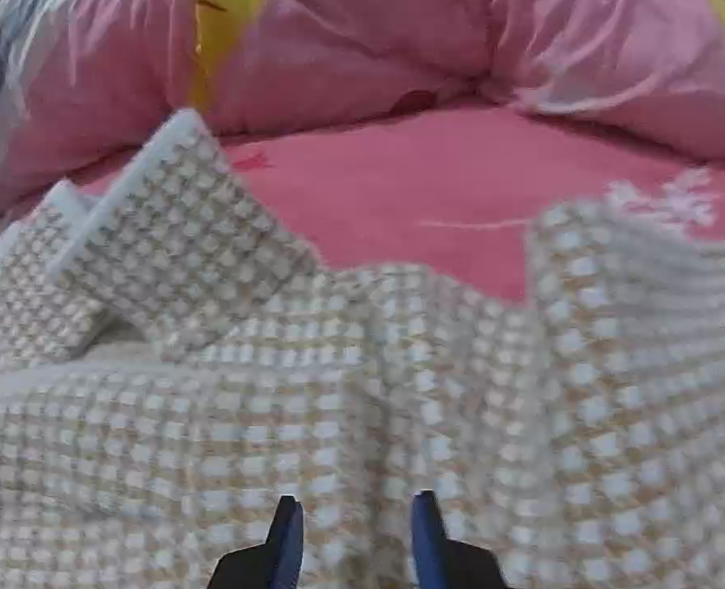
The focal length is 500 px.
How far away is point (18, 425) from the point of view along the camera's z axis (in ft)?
0.515

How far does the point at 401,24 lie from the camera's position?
0.346 meters

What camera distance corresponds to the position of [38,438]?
0.155m

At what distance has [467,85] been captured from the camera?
389 mm

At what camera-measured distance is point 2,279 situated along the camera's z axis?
0.768 feet

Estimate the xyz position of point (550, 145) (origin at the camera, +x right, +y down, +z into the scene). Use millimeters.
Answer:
(123, -103, 309)

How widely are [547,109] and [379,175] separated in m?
0.156

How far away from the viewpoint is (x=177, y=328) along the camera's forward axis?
20.0 centimetres

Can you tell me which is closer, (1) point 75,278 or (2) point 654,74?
(1) point 75,278

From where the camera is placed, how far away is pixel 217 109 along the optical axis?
39.8 centimetres

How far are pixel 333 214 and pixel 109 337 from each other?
13.6 cm

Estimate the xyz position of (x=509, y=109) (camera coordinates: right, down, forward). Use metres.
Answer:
(0.111, -0.146, 0.358)

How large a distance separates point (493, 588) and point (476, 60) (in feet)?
1.309

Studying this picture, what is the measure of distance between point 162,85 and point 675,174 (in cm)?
39.8

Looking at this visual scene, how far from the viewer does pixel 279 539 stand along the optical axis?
0.300 feet

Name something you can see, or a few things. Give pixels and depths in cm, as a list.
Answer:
- pink flowered bedsheet (424, 197): 27.9 cm
- rolled pink quilt (343, 19): 33.2 cm

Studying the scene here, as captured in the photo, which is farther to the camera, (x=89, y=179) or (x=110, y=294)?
(x=89, y=179)

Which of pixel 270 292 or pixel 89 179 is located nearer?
pixel 270 292
